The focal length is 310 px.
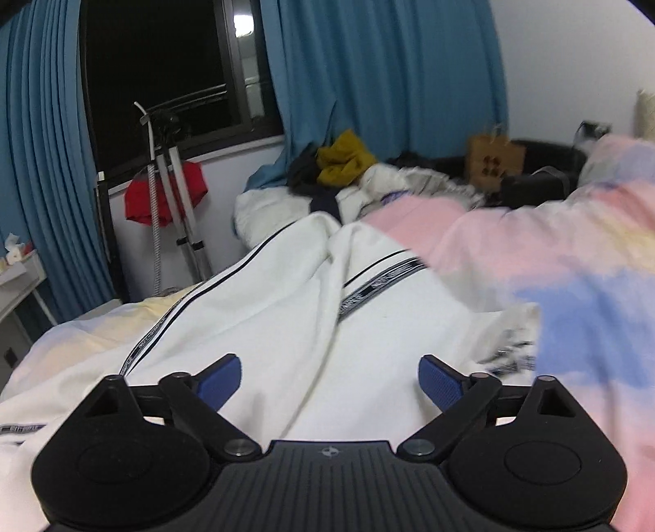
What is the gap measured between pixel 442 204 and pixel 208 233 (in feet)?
4.47

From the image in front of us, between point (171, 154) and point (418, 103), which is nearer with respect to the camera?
point (171, 154)

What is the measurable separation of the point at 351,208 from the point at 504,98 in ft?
4.86

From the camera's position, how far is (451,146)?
1600 mm

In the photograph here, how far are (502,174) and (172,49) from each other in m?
1.97

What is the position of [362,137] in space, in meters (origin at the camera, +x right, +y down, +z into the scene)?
(0.173, -0.742, 1.461)

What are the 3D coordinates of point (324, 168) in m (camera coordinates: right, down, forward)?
(-0.016, -0.437, 1.131)

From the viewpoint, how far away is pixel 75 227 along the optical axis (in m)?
1.27

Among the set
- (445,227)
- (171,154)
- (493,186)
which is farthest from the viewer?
(493,186)

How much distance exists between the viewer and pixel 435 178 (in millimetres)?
1093

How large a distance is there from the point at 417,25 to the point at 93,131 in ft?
6.45

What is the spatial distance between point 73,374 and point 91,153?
1542 mm

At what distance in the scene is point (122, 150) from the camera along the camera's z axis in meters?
1.39

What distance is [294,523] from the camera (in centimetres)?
4.4

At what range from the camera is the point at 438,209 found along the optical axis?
49.3cm

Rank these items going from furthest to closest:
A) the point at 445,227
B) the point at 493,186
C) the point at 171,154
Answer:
the point at 493,186 > the point at 171,154 > the point at 445,227

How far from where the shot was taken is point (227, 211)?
1.55 m

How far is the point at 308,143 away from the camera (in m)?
1.34

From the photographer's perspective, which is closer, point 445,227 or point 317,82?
point 445,227

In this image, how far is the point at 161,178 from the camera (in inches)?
45.82

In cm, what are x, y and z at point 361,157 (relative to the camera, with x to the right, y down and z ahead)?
(12.1, -47.2, 109.8)

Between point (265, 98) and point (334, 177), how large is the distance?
840 millimetres
